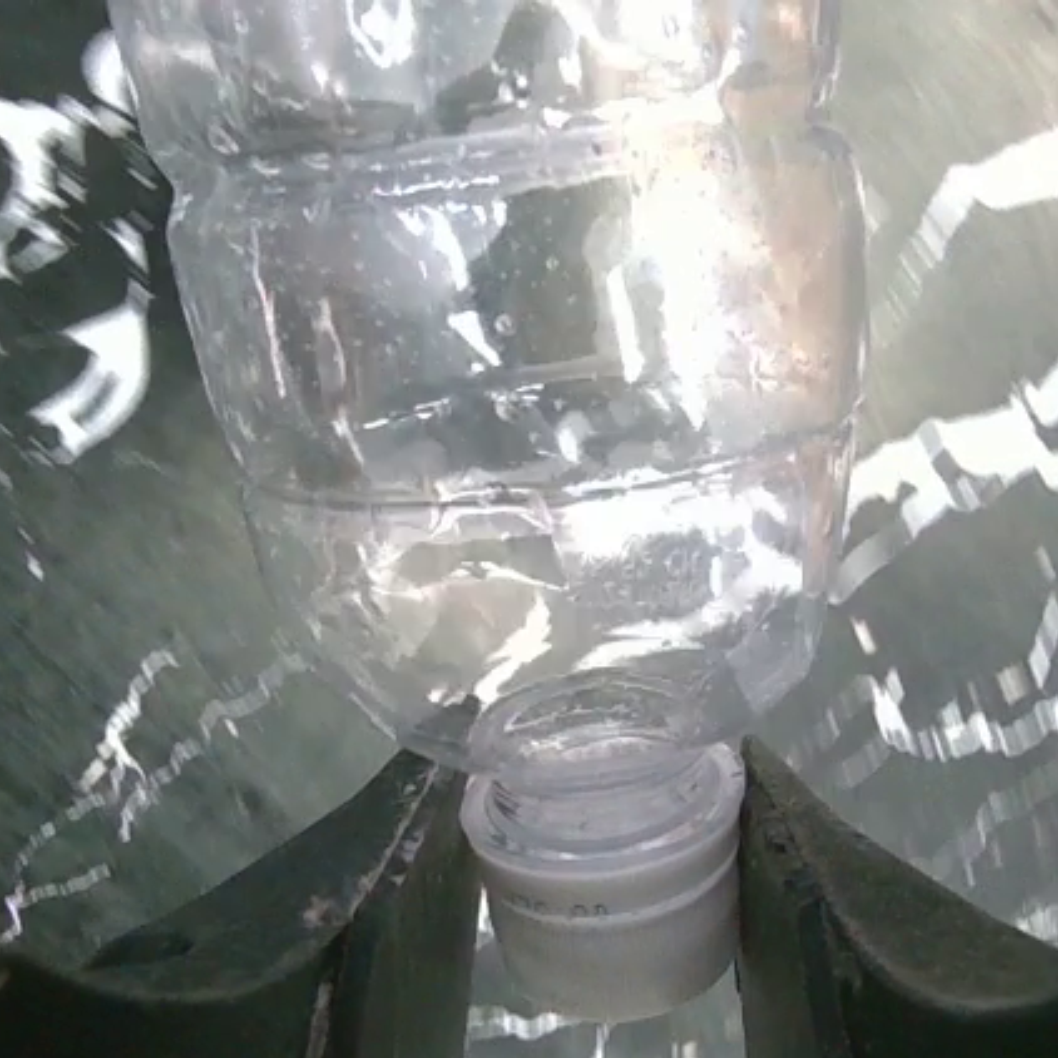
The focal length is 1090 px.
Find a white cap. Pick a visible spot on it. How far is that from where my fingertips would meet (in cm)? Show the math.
Where the fingertips would meet: at (608, 749), depth ≈ 14.9 cm
White cap: at (615, 921), depth ≈ 10.6 cm
Ahead = object depth - fingertip depth = 10.6 - 14.9 = -4.3 cm
Right of the fingertips ≈ 0.1 cm
Down from the fingertips ≈ 1.2 cm
Total distance = √(ahead² + right² + down²) = √((-4.3)² + 0.1² + 1.2²) = 4.5 cm
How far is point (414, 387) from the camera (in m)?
0.077
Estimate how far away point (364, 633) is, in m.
0.089
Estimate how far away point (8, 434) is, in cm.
17.0
